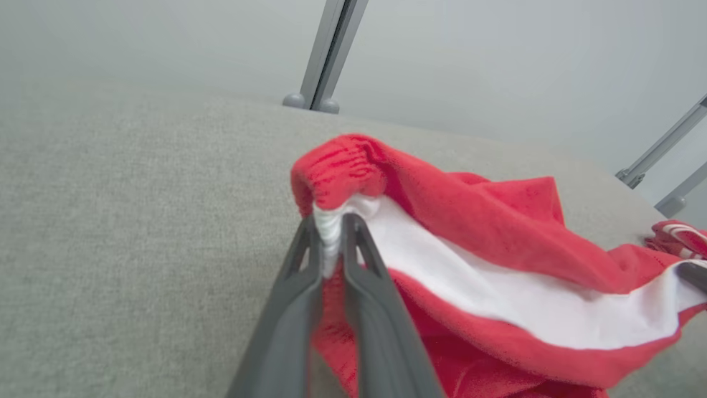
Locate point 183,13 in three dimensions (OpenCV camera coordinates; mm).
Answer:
(-241, -265, 486)

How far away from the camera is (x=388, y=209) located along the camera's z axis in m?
0.114

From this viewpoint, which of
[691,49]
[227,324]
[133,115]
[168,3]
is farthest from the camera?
[691,49]

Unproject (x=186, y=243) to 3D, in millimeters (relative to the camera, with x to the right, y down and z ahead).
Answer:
(-87, 23, 179)

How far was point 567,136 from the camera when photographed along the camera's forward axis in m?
0.924

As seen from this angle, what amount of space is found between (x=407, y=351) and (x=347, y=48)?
0.610 meters

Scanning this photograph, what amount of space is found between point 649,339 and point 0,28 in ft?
2.418

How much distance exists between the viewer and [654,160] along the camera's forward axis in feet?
3.479

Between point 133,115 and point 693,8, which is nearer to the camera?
point 133,115

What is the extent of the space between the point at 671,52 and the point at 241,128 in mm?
1033

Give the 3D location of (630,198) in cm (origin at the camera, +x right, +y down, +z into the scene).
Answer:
(37.9, -0.1, 48.1)

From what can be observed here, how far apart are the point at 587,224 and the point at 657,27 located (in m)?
0.700

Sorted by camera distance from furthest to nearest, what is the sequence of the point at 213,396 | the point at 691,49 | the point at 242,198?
1. the point at 691,49
2. the point at 242,198
3. the point at 213,396

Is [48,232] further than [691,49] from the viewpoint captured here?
No

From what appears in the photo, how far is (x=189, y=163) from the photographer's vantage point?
22.7 cm

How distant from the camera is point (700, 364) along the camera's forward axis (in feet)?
0.853

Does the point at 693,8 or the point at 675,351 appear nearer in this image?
the point at 675,351

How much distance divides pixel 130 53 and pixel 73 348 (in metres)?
0.511

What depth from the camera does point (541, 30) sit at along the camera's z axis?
68.5 centimetres

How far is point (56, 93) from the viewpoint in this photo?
0.792 ft

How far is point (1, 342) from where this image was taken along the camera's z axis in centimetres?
12.0

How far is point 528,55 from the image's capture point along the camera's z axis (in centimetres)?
71.8

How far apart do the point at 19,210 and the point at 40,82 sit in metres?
0.146
